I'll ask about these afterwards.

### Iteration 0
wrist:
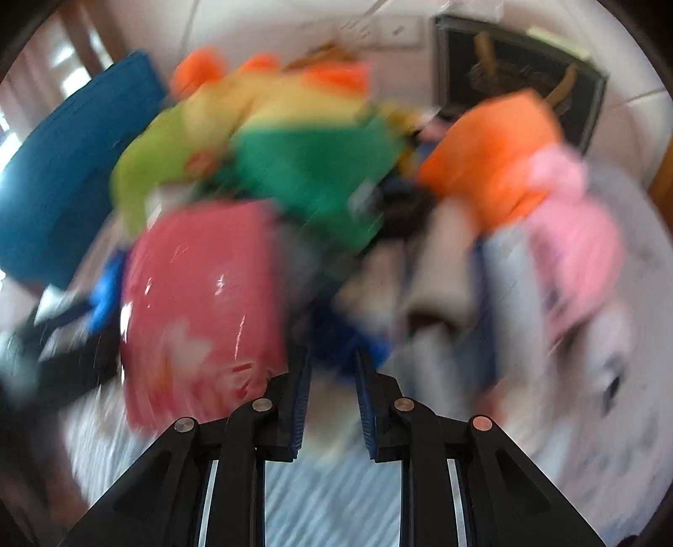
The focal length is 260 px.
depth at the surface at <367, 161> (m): 0.14

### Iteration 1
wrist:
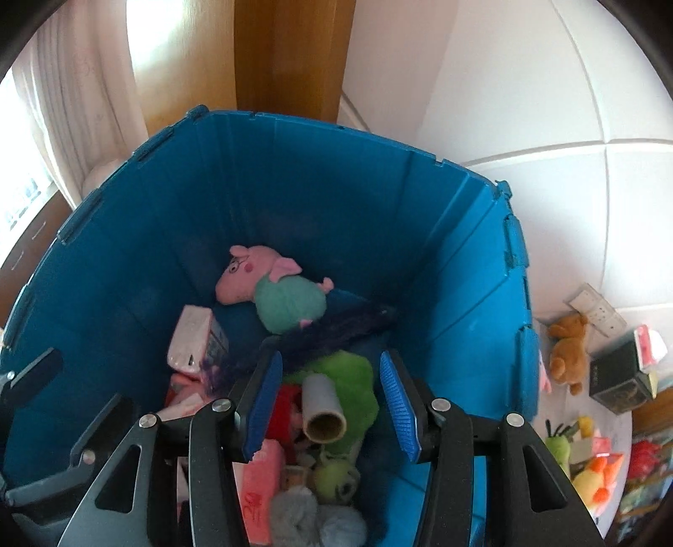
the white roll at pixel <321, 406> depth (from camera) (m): 0.25
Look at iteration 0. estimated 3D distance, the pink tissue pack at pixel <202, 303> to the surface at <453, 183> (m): 0.19
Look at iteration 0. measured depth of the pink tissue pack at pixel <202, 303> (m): 0.10
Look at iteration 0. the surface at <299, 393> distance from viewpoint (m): 0.08
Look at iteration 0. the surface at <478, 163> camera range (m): 0.15
